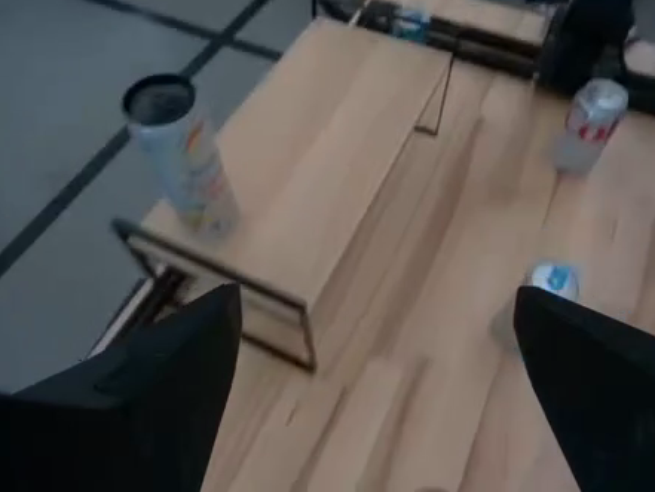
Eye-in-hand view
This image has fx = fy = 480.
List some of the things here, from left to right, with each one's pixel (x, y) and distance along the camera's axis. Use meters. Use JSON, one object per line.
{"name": "silver soda can", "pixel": [165, 116], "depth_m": 0.344}
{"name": "silver soda can", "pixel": [599, 107], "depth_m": 0.602}

